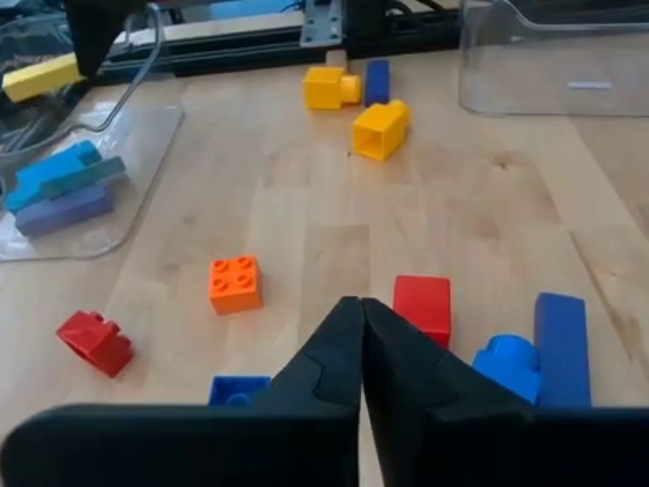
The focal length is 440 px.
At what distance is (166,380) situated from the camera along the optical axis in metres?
0.26

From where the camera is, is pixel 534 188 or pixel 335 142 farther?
pixel 335 142

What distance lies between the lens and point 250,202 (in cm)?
36.9

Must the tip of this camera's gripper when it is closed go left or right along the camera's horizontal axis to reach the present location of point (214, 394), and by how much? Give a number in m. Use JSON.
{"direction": "left", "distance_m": 0.067}

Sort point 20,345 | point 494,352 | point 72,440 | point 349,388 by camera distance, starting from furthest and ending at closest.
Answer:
point 20,345, point 494,352, point 349,388, point 72,440

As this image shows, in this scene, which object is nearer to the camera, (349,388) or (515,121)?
(349,388)

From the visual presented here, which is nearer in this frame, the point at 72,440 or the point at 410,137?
the point at 72,440

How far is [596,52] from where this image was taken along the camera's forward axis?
1.194 ft

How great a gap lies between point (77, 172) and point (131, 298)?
160 millimetres

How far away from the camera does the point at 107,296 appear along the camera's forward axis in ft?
1.03

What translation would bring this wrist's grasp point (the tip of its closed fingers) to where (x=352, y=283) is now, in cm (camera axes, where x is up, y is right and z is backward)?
(-0.7, 1.0, -19.0)

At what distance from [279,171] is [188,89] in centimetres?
21.3

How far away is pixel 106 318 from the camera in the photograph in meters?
0.30

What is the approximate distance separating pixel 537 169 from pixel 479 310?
15.2cm

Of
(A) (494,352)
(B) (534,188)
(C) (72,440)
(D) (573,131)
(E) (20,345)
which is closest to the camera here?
(C) (72,440)

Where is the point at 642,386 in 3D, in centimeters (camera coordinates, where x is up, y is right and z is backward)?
(-7.5, 16.8, -23.0)

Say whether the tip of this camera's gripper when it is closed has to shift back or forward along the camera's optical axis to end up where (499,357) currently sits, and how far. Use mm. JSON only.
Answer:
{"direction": "forward", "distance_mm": 110}

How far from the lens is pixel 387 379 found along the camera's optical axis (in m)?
0.08

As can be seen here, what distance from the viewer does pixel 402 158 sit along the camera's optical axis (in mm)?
387

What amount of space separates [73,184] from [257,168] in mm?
163

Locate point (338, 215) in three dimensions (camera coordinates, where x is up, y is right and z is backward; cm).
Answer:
(2.2, 1.1, -34.7)

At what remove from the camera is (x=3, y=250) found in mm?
361

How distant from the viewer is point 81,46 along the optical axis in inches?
12.52

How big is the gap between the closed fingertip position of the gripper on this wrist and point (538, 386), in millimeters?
143

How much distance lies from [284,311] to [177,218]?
140mm

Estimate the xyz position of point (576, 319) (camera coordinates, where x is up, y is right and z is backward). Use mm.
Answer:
(-43, 141, -244)

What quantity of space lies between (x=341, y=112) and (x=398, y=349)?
15.84 inches
